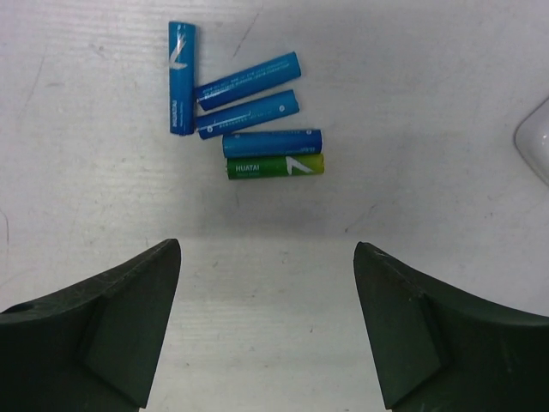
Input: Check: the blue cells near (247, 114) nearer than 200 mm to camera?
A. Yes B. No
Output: A
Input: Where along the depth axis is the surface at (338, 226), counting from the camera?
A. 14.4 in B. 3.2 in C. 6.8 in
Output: C
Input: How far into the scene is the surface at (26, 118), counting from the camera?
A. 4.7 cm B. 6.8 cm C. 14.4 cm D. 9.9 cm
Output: C
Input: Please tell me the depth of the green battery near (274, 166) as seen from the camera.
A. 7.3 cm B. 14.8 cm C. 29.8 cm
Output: B
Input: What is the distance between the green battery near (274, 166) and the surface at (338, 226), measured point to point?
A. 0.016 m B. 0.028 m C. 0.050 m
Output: C
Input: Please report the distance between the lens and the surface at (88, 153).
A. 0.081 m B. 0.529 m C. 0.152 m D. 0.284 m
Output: C
